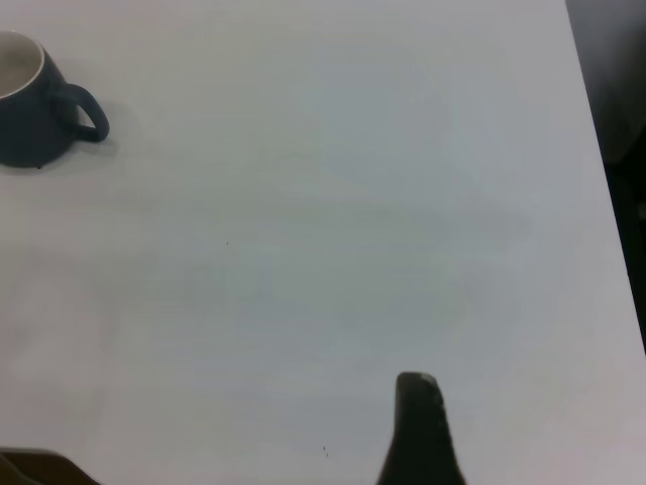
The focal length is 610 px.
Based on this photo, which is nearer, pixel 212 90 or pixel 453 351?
pixel 453 351

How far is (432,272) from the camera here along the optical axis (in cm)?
52.0

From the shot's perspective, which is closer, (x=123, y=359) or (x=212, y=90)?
(x=123, y=359)

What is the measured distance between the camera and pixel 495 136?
0.586 m

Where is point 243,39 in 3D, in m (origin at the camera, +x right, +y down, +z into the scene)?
(-0.076, -0.213, 0.634)

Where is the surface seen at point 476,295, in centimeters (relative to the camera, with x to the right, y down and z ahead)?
(13.2, 4.0, 51.1)

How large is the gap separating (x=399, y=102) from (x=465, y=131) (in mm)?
70

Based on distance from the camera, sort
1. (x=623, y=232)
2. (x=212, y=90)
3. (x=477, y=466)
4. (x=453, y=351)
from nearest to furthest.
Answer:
(x=477, y=466) → (x=453, y=351) → (x=212, y=90) → (x=623, y=232)

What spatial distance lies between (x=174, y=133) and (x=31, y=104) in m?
0.128

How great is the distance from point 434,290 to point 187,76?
0.321m

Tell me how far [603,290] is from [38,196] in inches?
19.28

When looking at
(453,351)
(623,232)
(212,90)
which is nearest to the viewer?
(453,351)

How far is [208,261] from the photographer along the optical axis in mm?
520

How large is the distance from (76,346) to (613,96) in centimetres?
79.7

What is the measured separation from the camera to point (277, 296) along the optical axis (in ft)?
1.662

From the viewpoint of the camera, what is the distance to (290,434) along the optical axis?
1.503 feet

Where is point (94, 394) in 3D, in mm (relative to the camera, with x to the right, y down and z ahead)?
(-168, 111, 468)

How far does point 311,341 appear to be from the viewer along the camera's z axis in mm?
490

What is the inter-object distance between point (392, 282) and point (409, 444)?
0.421m

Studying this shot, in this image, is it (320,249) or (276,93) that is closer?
(320,249)

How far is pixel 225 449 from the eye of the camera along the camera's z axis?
45.2cm

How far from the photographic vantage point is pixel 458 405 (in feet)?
1.544

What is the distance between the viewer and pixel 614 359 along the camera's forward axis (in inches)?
19.28
